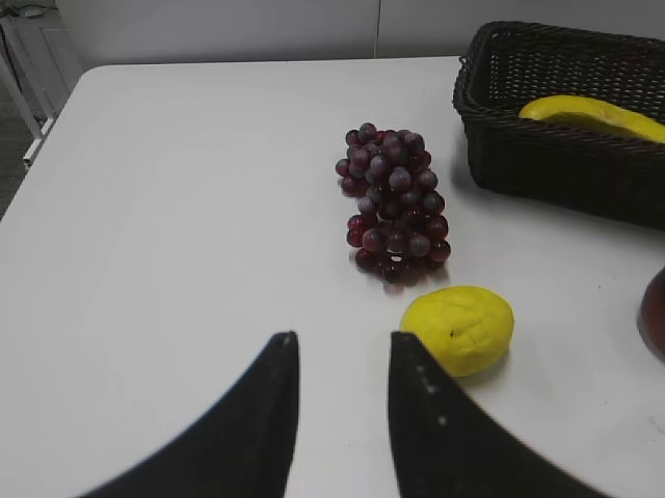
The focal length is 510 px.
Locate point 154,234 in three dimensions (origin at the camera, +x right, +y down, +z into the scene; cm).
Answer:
(-16.1, 0.3, 46.4)

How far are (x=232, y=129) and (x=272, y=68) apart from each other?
132mm

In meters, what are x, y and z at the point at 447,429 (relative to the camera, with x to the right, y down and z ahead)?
(0.018, 0.030, 0.079)

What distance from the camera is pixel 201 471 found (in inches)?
2.59

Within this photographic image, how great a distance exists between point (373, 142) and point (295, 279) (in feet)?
0.470

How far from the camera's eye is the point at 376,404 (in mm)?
346

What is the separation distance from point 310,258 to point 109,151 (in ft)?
0.885

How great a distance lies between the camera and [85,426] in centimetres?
34.9

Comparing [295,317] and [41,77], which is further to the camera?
[41,77]

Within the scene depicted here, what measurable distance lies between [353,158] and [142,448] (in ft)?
0.910

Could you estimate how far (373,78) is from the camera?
24.69 inches

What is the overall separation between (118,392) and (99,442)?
0.034 metres

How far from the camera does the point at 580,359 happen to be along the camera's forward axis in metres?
0.363

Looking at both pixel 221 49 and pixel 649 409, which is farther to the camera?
pixel 221 49

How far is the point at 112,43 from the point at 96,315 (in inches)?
16.40

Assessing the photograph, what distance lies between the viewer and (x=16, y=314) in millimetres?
415

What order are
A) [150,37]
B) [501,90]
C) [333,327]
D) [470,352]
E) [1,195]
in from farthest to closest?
[1,195]
[150,37]
[501,90]
[333,327]
[470,352]

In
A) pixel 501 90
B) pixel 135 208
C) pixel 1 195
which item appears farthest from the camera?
pixel 1 195

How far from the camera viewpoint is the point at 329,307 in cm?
40.1

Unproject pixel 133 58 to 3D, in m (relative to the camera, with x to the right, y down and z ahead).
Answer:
(-0.264, -0.230, 0.683)

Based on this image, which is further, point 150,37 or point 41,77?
point 41,77

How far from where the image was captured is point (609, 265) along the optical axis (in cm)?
42.0

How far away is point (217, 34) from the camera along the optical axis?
65.7 centimetres
